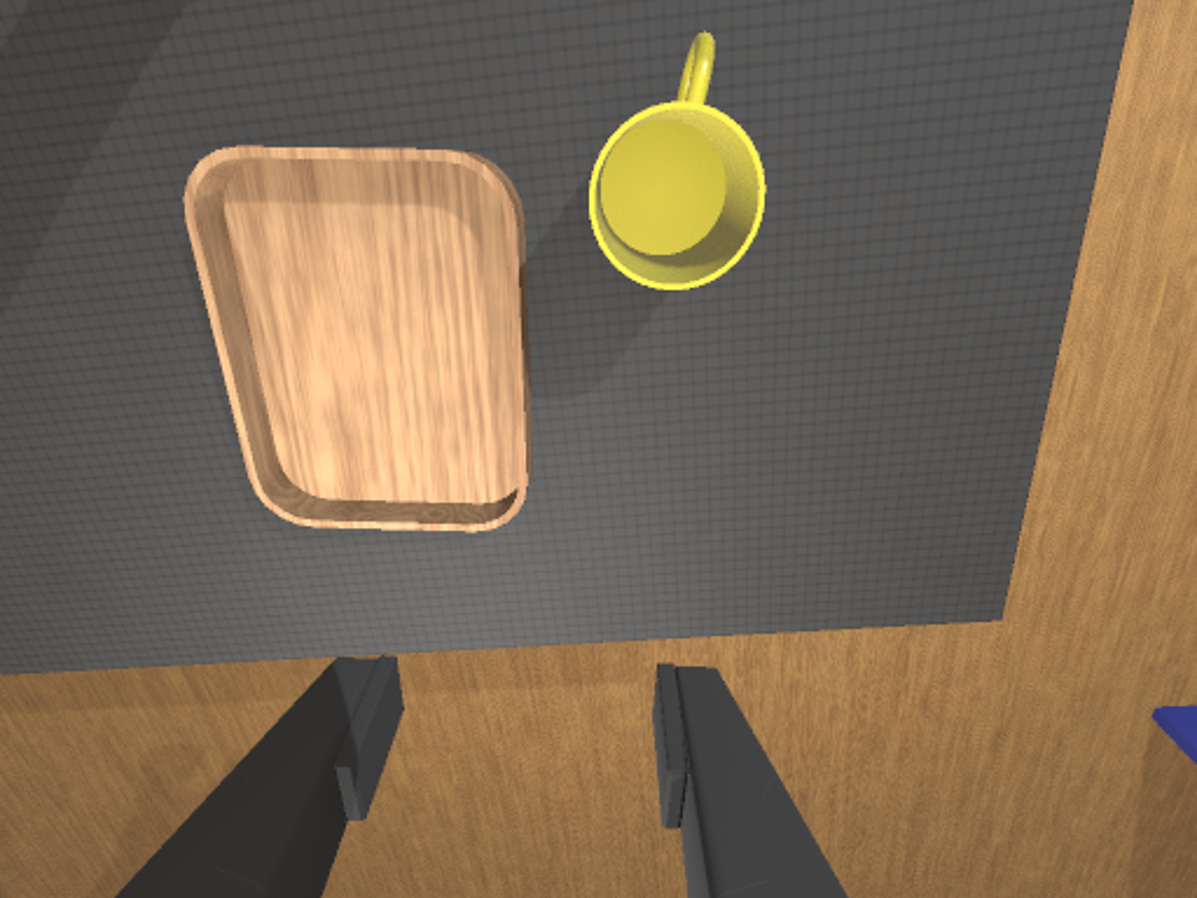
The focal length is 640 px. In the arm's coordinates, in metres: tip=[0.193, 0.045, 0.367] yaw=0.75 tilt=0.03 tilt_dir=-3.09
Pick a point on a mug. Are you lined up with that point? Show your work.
Mug: pixel (679, 188)
Spot straight below the gripper: (600, 264)
Error right in the picture ≈ 0.052 m
Error up in the picture ≈ 0.051 m
Picture right, in the arm's axes = (cos(yaw), sin(yaw)) = (cos(0.75), sin(0.75)) = (0.732, 0.682)
Picture up, in the arm's axes = (-sin(yaw), cos(yaw)) = (-0.682, 0.732)
Move = error right × picture right + error up × picture up = 0.052 × (0.732, 0.682) + 0.051 × (-0.682, 0.732) = (0.003, 0.073) m
Goal = tip + move = (0.193, 0.045) + (0.003, 0.073) = (0.196, 0.118) m
Distance to move = √(0.003² + 0.073²) = 0.073 m
Lined up (within 0.02 m)? 0.073 ≥ 0.02, so no
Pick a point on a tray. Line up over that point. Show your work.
Tray: pixel (370, 330)
Spot straight below the gripper: (600, 264)
Error right in the picture ≈ -0.169 m
Error up in the picture ≈ -0.053 m
Picture right, in the arm's axes = (cos(yaw), sin(yaw)) = (cos(0.75), sin(0.75)) = (0.732, 0.682)
Picture up, in the arm's axes = (-sin(yaw), cos(yaw)) = (-0.682, 0.732)
Move = error right × picture right + error up × picture up = -0.169 × (0.732, 0.682) + (-0.053) × (-0.682, 0.732) = (-0.088, -0.154) m
Goal = tip + move = (0.193, 0.045) + (-0.088, -0.154) = (0.105, -0.109) m
Distance to move = √((-0.088)² + (-0.154)²) = 0.177 m
Lined up already (within 0.02 m)? 0.177 ≥ 0.02, so no
